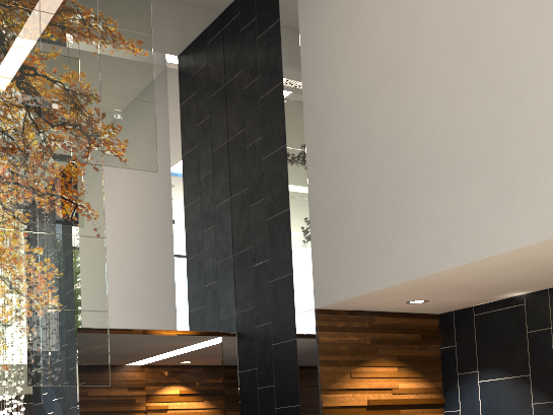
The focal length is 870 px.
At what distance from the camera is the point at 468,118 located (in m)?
5.74

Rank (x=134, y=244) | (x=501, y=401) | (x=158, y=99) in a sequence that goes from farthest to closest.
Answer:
(x=158, y=99)
(x=134, y=244)
(x=501, y=401)

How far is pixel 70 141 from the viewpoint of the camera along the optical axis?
6.86m

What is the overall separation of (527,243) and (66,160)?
351 cm

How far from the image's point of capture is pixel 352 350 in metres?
7.10

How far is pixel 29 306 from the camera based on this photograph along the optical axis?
20.8ft

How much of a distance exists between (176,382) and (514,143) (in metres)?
6.65

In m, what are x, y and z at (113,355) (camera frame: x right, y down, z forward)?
(-1.80, 1.62, 9.56)

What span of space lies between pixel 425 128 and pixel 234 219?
9.16 ft

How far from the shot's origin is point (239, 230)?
831 centimetres

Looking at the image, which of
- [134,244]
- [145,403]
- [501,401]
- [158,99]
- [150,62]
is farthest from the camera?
[145,403]

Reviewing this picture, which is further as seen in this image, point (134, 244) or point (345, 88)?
point (134, 244)

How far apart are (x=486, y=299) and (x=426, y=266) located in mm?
1352

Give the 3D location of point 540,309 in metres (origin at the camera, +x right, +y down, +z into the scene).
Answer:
(2.04, 0.78, 6.66)

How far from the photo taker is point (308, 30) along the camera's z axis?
7560mm

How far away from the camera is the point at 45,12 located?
7.04m

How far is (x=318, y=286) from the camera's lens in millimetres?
7049

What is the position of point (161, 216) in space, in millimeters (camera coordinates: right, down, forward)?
(-1040, 97, 8113)

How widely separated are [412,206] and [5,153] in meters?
2.96

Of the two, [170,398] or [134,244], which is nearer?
[134,244]

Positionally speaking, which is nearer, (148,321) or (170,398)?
(148,321)

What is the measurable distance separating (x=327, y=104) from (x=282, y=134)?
696mm

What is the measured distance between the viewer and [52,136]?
680 centimetres
